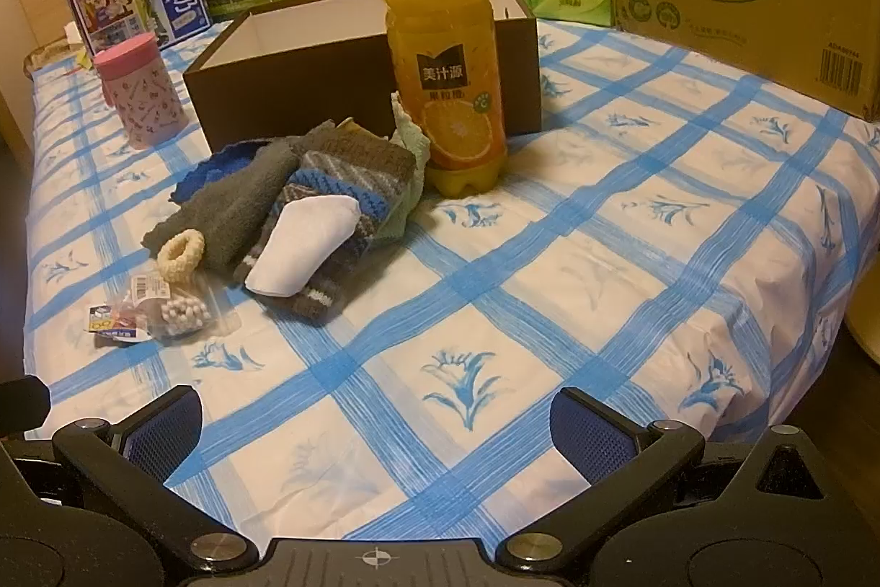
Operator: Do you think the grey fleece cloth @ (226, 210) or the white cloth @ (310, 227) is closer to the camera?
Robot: the white cloth
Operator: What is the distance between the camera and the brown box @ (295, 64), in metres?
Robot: 0.475 metres
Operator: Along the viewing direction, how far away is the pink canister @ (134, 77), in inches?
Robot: 24.0 inches
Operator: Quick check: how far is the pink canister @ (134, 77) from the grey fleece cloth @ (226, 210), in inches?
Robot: 12.8 inches
